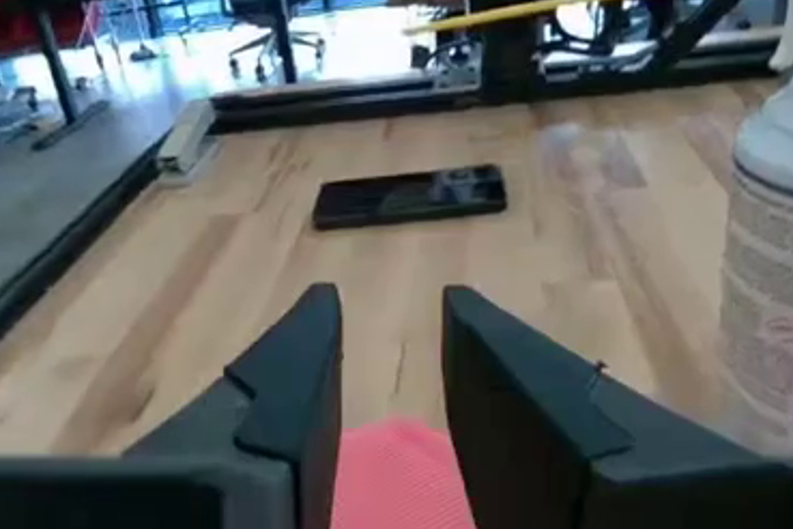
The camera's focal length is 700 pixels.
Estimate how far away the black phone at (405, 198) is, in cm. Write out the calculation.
Real size: about 14.8 cm
Opposite edges: (314, 208), (503, 188)
Size in pixels = sqrt((503 - 314)^2 + (208 - 188)^2) = 190 px
Depth = focal length * real size / size in pixels = 700 * 14.8 / 190 = 54.5 cm
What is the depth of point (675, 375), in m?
0.330
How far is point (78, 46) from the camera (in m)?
4.964
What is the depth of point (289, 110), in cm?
79.2
